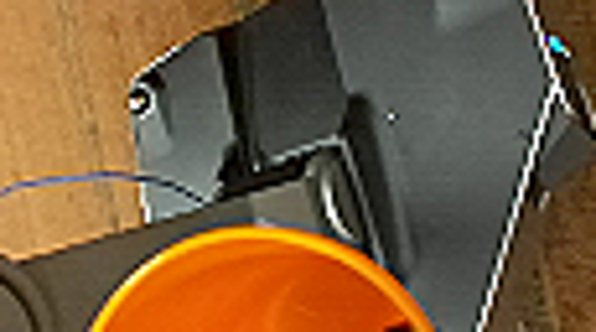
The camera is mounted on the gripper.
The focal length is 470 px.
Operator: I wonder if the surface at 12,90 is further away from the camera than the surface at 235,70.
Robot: Yes.
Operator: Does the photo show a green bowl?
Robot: No.
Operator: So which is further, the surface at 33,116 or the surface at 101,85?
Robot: The surface at 33,116.
